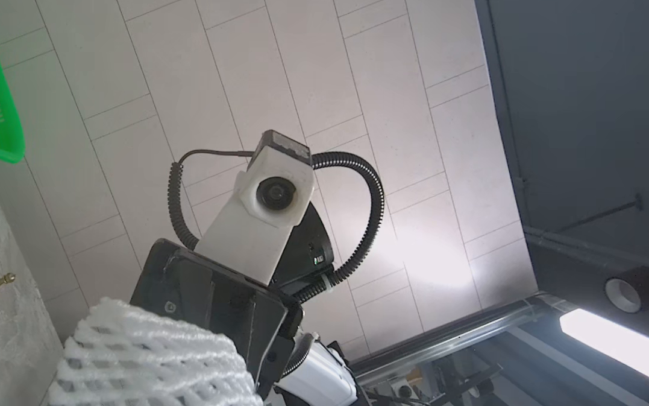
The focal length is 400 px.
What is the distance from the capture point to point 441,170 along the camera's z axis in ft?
2.814

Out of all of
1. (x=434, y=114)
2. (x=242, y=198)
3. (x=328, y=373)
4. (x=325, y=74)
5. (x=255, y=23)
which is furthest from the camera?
(x=434, y=114)

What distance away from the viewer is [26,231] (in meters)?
0.617

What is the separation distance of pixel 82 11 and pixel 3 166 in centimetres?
28.7

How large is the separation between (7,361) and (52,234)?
0.254m

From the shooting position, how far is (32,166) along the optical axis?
0.605m

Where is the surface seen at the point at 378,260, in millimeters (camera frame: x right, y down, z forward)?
(93, 106, 852)

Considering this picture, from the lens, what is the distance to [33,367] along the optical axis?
495 millimetres

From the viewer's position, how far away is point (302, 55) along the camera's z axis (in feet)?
2.410

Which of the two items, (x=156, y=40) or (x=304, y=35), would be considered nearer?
(x=156, y=40)

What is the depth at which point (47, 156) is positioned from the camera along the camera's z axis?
61.2 cm

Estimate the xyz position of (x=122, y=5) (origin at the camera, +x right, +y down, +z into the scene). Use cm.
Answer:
(-33.7, -31.4, 61.5)

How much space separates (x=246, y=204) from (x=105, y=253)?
568 mm

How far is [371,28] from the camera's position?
2.513 ft

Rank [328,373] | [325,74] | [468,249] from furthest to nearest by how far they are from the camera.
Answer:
[468,249]
[325,74]
[328,373]

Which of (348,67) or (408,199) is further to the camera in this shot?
(408,199)

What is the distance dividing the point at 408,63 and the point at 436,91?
0.073m

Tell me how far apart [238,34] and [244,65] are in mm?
50

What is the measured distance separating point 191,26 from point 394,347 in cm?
70.7

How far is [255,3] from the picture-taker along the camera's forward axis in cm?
69.0

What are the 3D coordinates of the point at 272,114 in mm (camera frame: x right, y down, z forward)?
(-100, -150, 735)

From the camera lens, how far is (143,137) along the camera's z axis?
2.181 feet
